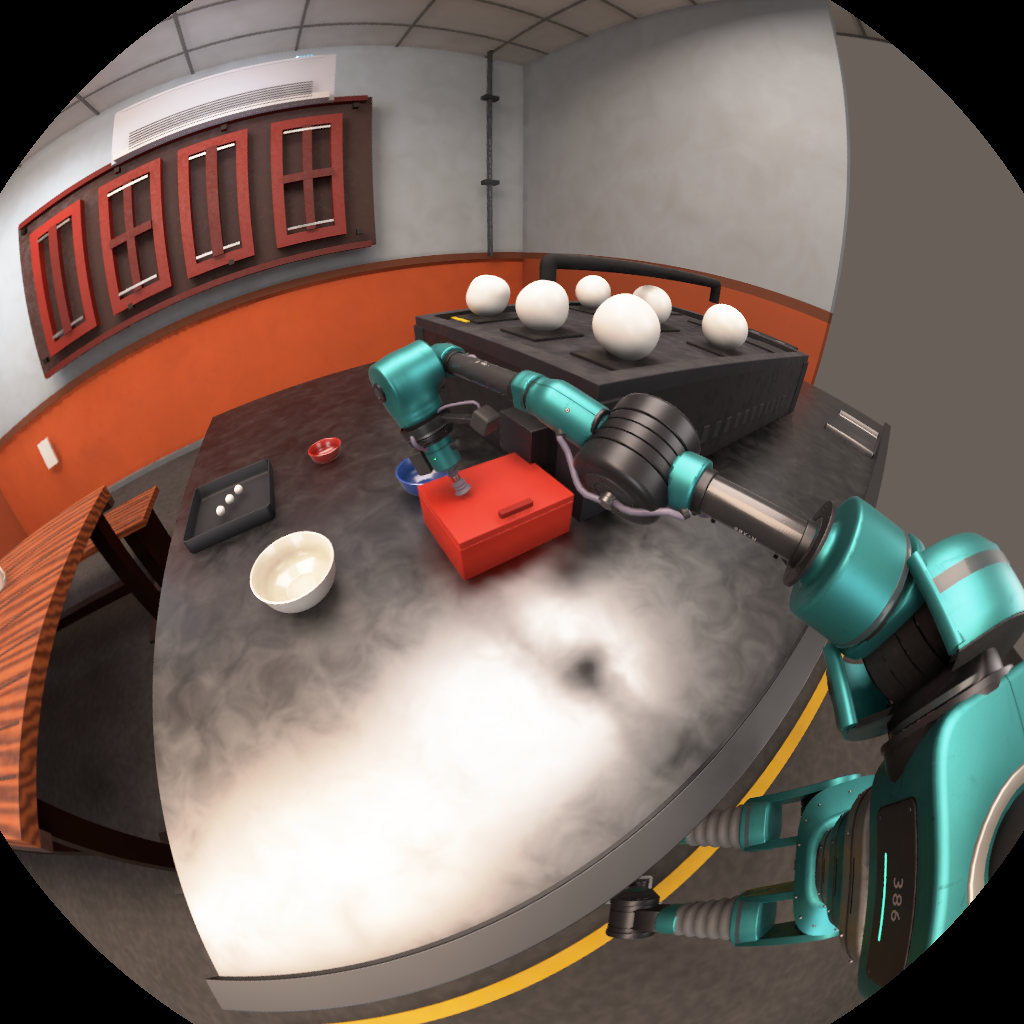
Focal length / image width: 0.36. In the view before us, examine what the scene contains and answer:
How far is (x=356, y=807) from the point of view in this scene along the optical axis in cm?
24.7

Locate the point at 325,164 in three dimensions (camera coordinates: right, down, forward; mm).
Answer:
(-1602, -2985, 1790)

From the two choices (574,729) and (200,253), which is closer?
(574,729)

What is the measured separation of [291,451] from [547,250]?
3759 mm

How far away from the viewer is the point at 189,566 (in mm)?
468

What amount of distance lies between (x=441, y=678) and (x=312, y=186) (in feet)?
11.63

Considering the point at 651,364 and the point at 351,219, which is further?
the point at 351,219

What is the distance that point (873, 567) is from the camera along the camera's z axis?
0.14 meters

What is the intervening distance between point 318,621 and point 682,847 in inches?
48.41

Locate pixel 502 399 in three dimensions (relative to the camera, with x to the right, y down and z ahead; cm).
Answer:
(-1.7, -20.4, 63.8)

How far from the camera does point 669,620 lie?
42.2 cm

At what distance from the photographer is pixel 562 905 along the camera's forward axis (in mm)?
168

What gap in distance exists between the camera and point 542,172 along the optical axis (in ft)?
8.76

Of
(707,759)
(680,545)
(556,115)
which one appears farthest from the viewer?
(556,115)

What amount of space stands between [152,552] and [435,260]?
354.9cm

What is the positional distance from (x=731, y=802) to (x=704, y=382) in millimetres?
1288

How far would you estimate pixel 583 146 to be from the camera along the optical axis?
212.9 cm

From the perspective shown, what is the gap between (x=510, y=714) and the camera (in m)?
0.34

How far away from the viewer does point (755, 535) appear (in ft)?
0.76

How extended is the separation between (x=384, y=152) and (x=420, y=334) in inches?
132.36

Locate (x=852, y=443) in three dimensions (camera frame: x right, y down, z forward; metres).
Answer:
(1.176, -0.236, 0.848)

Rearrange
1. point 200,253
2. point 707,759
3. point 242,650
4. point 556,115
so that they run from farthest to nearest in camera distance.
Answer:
point 556,115
point 200,253
point 242,650
point 707,759

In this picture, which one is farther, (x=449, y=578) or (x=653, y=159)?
(x=653, y=159)
